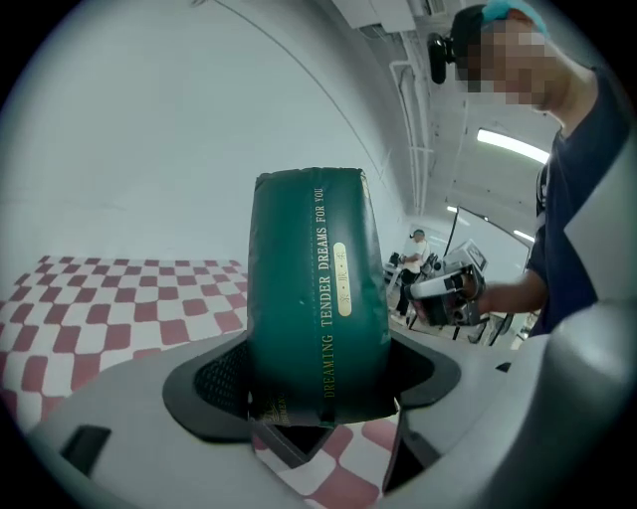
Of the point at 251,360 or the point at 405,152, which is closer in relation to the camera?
the point at 251,360

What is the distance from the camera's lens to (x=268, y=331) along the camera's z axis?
0.240ft

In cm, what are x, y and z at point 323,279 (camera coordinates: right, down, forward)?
(0.3, 1.3, 7.8)

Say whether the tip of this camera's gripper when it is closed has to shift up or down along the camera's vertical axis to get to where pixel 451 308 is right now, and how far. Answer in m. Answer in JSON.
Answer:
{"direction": "down", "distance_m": 0.044}

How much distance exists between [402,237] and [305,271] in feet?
16.447

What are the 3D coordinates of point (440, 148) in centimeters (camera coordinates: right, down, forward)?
(234.6, -205.6, 203.4)

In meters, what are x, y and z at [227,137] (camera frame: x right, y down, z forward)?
(-0.432, -0.562, 0.540)

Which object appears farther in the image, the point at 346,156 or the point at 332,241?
the point at 346,156

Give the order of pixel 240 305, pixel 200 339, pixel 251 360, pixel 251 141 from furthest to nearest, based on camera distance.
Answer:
pixel 251 141, pixel 240 305, pixel 200 339, pixel 251 360

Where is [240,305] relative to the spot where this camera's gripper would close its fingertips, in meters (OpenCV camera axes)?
(-0.260, 0.111, 0.332)

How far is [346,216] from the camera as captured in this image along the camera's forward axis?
0.087 meters

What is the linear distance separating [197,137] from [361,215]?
814 mm

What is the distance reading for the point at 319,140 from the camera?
0.985m

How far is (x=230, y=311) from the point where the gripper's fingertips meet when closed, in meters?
0.410

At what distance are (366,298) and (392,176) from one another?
3221 millimetres

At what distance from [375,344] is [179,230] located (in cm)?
81.3

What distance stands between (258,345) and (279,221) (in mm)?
72

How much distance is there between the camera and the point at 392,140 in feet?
6.724

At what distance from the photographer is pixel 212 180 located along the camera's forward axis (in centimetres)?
57.3

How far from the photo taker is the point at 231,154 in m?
0.591

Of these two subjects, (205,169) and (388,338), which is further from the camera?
(205,169)

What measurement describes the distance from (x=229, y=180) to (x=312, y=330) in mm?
823

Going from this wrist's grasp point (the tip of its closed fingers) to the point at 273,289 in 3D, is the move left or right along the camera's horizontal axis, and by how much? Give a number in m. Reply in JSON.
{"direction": "left", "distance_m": 0.032}

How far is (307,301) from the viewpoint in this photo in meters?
0.077

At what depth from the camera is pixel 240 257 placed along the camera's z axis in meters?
0.831

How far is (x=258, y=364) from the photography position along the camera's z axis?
7.1 cm

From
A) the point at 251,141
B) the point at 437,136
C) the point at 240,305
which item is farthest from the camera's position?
the point at 437,136
